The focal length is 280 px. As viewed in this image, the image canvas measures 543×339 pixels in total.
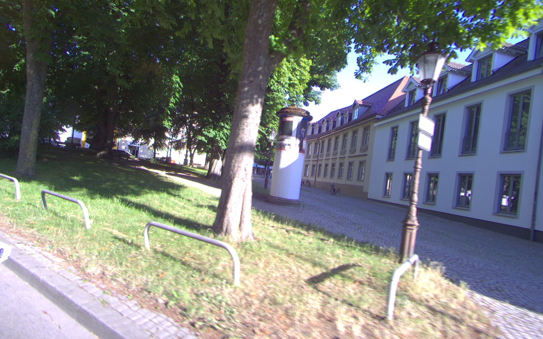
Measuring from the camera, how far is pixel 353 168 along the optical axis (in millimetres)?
30112

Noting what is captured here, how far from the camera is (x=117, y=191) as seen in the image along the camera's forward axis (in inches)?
348

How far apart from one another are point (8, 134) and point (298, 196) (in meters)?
14.2

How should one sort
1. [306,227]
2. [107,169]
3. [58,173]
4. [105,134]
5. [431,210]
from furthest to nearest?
[105,134]
[431,210]
[107,169]
[58,173]
[306,227]

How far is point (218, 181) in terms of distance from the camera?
17561 mm

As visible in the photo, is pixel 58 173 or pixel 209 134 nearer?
pixel 58 173

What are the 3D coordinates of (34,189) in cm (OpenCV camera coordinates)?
(-623, 33, 731)

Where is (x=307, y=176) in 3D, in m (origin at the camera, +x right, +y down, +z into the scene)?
(5.57, -0.01, 44.86)

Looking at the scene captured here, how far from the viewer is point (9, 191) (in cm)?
669

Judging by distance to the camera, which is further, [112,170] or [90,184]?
[112,170]

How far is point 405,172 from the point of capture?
20.7 m

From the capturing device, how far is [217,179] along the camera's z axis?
17656 mm

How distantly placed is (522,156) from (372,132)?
14.4 meters

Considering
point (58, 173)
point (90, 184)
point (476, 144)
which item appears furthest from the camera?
point (476, 144)

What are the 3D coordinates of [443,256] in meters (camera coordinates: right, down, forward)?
(4.09, 1.83, 6.67)

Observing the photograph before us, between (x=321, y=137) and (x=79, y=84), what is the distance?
95.9 ft

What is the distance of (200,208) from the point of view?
7764mm

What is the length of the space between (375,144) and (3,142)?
25.7 meters

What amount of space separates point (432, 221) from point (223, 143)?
39.5 feet

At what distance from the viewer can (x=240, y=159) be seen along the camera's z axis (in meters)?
4.68

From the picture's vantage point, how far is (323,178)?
127 feet

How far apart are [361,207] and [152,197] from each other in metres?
13.2

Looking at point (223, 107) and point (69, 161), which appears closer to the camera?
point (223, 107)
